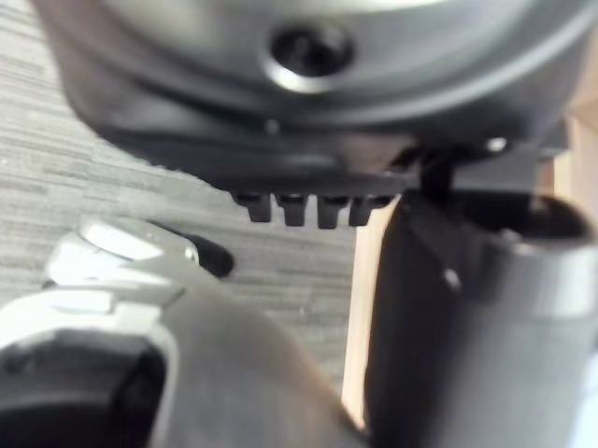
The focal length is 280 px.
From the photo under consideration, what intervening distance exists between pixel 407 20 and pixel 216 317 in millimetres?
74

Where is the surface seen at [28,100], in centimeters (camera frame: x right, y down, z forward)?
(-47.0, -23.4, 44.8)

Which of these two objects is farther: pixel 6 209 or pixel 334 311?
pixel 334 311

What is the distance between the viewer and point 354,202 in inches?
3.99

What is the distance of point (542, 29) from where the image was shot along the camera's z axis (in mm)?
35

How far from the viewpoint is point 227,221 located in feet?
1.92

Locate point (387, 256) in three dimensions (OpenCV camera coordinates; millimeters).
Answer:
(18, 4, 65)

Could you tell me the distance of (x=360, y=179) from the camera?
2.54 inches

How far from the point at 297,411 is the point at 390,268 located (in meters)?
0.04

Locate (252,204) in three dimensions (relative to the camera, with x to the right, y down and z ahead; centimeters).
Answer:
(-2.3, -1.4, 10.6)

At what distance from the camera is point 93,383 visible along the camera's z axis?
72 millimetres

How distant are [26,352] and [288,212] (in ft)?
0.32

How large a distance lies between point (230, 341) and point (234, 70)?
0.239 ft

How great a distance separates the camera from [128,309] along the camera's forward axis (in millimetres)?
93

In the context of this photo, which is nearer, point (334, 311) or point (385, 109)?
point (385, 109)

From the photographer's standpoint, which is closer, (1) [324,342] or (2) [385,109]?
(2) [385,109]

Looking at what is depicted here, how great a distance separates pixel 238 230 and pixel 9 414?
54.4cm

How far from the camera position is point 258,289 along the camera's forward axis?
0.61 m

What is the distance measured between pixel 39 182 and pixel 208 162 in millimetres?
589

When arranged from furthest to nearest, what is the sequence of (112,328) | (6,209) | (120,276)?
(6,209) → (120,276) → (112,328)

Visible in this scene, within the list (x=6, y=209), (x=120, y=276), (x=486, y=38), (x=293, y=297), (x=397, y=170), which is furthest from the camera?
(x=293, y=297)

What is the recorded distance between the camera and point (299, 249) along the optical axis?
2.147ft

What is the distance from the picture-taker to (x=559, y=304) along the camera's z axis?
0.136 feet
